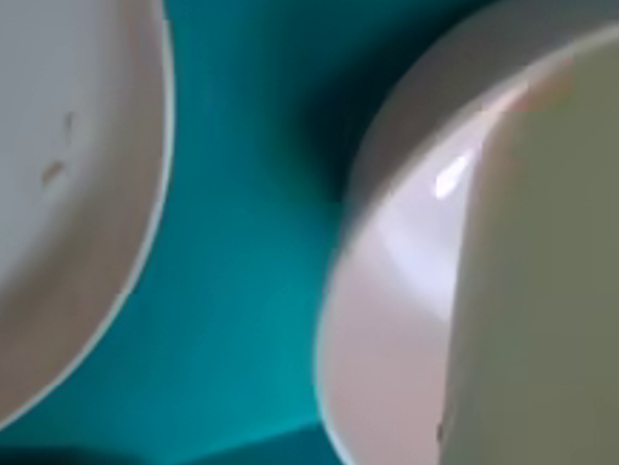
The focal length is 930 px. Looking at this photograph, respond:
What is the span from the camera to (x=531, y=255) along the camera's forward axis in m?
0.10

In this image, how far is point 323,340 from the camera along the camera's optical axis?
14.6 centimetres

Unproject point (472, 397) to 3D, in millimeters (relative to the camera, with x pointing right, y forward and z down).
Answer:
(18, 97, 18)

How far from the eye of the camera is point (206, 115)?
0.577ft

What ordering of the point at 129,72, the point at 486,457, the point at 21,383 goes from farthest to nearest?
1. the point at 21,383
2. the point at 129,72
3. the point at 486,457

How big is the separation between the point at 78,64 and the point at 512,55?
0.235 feet

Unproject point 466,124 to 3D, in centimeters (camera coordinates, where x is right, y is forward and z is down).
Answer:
(2.5, 14.6, -1.7)

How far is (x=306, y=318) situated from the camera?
0.21 m

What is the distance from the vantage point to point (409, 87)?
0.17 meters

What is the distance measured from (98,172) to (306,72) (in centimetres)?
4.1

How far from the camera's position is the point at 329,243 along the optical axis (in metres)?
0.20

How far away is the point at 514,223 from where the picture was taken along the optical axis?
11.3cm

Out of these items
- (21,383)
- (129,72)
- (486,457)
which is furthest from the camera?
(21,383)

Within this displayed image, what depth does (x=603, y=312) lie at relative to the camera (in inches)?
3.44

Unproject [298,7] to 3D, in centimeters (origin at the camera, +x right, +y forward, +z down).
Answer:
(-0.1, 16.5, -3.9)

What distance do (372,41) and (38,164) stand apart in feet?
0.21

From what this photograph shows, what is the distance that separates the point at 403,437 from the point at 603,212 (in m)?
0.08

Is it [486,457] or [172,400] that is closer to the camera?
[486,457]

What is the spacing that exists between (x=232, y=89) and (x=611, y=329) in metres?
0.10

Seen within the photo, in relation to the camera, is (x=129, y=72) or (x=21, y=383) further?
(x=21, y=383)

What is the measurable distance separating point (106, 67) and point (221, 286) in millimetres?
57

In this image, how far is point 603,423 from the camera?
76 millimetres
